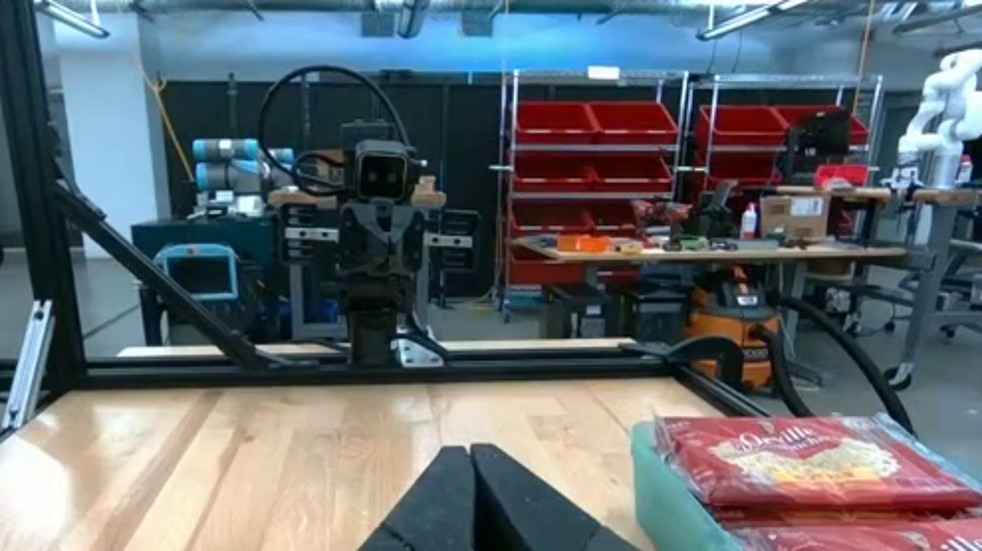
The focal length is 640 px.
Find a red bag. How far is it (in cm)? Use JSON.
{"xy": [792, 464], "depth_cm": 40.1}
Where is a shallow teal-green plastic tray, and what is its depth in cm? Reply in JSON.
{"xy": [697, 546], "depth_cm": 36.0}
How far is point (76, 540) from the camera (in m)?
0.445
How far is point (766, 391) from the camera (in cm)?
304.0
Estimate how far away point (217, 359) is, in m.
0.779
